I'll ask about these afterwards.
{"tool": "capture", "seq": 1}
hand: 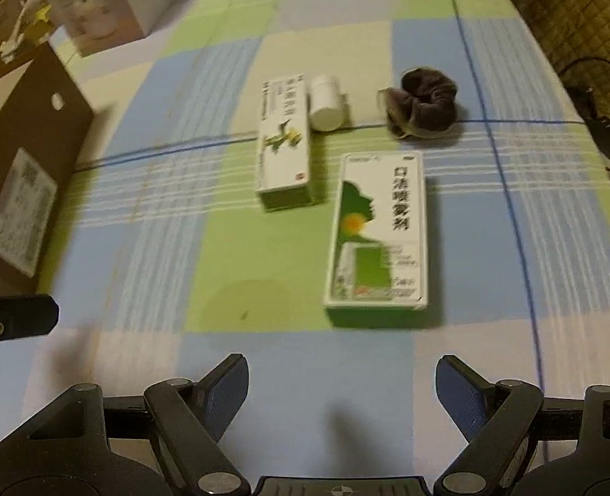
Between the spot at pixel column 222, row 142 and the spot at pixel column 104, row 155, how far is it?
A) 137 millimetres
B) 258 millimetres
A)
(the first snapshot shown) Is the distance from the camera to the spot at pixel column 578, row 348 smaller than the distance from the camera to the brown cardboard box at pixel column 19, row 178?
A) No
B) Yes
B)
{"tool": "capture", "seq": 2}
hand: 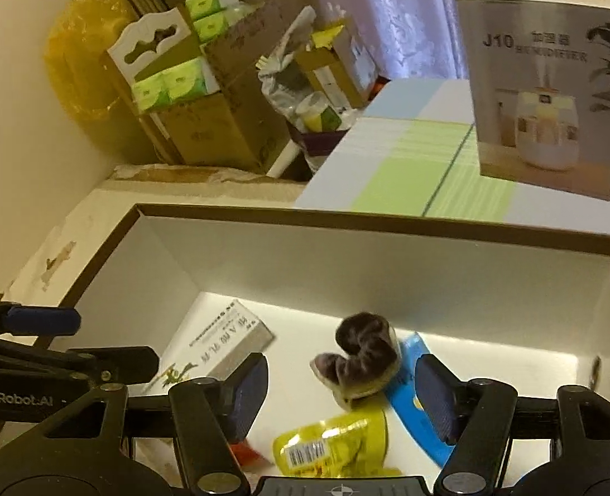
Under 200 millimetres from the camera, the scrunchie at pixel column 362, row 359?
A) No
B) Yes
A)
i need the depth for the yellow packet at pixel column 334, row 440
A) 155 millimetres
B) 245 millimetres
B)
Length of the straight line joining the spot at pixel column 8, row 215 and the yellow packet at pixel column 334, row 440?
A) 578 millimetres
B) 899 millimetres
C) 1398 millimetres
C)
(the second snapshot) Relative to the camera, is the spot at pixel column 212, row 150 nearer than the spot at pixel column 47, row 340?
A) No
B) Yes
A)
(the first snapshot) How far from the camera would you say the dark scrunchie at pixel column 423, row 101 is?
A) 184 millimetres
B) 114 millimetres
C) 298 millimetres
C)
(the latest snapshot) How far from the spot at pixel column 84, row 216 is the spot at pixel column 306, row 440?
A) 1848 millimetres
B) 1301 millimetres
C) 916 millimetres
B)
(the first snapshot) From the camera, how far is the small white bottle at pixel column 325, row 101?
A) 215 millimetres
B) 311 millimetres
B)
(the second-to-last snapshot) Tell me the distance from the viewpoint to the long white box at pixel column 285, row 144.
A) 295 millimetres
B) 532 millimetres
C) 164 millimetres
A)
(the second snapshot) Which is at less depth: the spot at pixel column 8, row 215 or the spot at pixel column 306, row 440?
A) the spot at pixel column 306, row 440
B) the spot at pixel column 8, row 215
A)
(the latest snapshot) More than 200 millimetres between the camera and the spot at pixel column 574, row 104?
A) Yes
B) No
A)
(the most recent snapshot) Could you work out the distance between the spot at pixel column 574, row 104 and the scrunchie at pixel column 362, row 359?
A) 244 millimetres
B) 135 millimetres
A)
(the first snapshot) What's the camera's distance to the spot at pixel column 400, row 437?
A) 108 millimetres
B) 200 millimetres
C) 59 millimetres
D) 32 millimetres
B)
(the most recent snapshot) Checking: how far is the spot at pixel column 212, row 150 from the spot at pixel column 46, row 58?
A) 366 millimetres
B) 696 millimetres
B)
